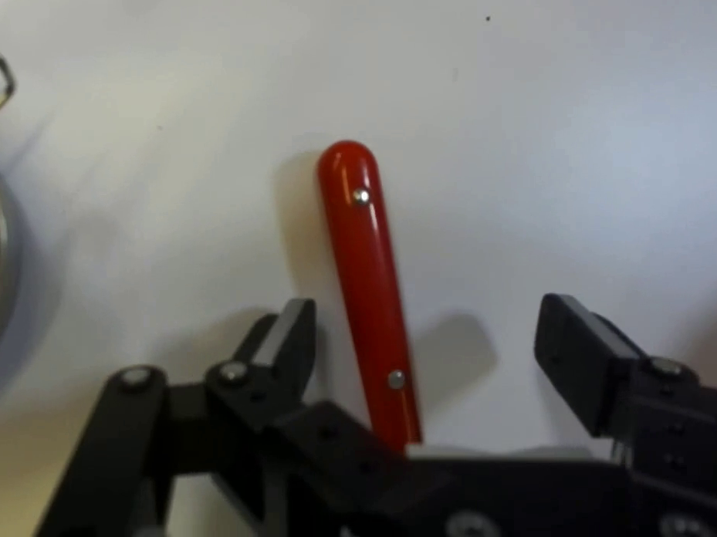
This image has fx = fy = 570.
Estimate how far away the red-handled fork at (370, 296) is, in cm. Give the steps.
True size ≈ 1.7 cm
Opposite edges: (343, 302), (399, 291)
Apparent size = sqrt((399 - 343)^2 + (302 - 291)^2) = 57 px
Distance from the camera = focal length * true size / apparent size = 570 * 1.7 / 57 = 17.0 cm
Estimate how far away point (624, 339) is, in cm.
13.5
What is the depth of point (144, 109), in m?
0.164
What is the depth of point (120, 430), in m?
0.099
